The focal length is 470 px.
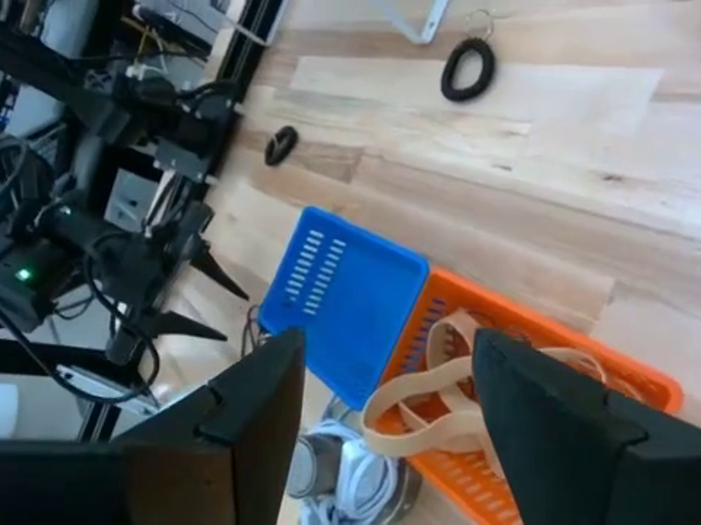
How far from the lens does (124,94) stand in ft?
1.876

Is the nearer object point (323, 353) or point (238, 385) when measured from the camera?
point (238, 385)

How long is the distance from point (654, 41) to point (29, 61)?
1.949ft

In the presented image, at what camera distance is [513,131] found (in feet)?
1.175

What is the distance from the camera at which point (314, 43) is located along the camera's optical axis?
58.0 centimetres

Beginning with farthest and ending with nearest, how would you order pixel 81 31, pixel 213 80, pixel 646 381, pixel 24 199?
pixel 81 31 > pixel 213 80 > pixel 24 199 > pixel 646 381

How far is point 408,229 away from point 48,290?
12.60 inches

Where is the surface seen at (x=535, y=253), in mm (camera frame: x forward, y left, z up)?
(324, -126, 6)

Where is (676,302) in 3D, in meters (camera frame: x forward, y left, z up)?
(0.262, -0.180, -0.022)

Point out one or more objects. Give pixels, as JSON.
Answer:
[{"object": "orange basket", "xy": [631, 376]}]

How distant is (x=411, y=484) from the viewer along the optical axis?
1.081 feet

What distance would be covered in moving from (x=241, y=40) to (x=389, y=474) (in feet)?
2.086

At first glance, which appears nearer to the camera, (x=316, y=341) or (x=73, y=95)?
(x=316, y=341)

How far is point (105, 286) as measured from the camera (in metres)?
0.429

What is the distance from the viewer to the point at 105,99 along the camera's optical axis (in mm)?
557

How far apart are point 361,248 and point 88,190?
2.408ft

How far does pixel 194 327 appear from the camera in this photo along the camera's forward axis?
1.642ft

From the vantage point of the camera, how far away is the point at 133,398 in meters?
0.642
